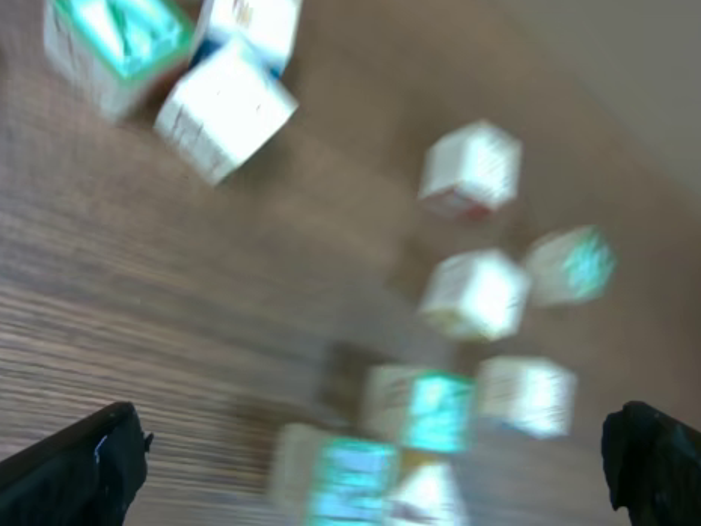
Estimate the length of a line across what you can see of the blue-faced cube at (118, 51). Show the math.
Physical size ≈ 4.6 cm
Edge pixels: (45, 51), (192, 51)
Size in the image = 192 - 45 = 147 px
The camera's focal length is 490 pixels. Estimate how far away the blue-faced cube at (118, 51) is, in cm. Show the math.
Distance from the camera = focal length · physical size / size in the image = 490 · 4.6 / 147 = 15.3 cm
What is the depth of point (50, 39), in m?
0.148
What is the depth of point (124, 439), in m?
0.089
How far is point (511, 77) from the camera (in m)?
0.294
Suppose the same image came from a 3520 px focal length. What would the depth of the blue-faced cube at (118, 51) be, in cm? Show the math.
Distance from the camera = focal length · physical size / size in the image = 3520 · 4.6 / 147 = 110.1 cm
